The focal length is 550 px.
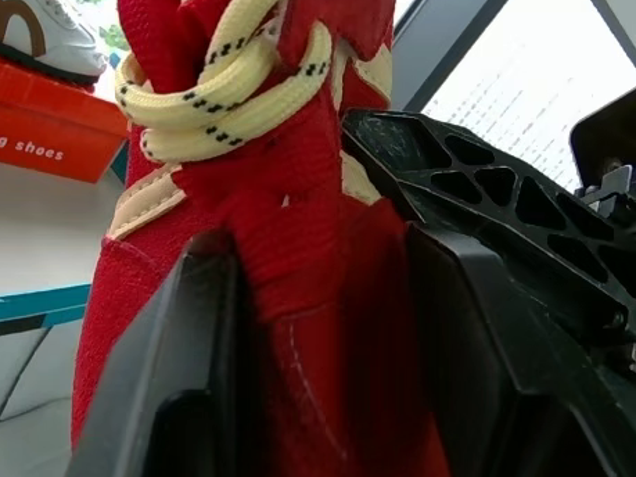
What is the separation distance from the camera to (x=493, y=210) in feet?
0.345

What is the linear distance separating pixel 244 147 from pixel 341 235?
19 millimetres

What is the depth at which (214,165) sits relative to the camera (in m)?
0.081

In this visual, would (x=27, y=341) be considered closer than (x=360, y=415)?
No

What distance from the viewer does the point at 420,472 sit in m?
0.086

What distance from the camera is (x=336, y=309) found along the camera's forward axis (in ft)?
0.254

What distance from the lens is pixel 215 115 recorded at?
0.076 metres

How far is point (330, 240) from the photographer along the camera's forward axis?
7.7cm

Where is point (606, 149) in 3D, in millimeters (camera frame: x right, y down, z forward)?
(83, -26, 162)

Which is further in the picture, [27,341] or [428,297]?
[27,341]

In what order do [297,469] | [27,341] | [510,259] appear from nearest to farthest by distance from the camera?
[297,469], [510,259], [27,341]

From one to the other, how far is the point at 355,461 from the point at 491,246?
0.159 ft

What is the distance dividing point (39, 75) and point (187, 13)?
15.23 inches

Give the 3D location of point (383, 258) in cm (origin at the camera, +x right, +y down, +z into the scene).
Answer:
(1.0, 0.3, 8.9)

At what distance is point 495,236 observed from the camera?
0.344 ft

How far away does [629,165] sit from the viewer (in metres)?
0.149

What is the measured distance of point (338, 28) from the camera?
8.6 cm

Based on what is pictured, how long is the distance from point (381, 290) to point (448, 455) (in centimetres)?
2.6

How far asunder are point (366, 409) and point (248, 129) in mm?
45

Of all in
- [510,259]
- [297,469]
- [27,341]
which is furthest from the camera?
[27,341]

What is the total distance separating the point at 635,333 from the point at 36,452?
10.44 inches

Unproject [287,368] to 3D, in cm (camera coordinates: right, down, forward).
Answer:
(-0.4, 1.7, 7.3)

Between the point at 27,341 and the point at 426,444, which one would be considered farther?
the point at 27,341
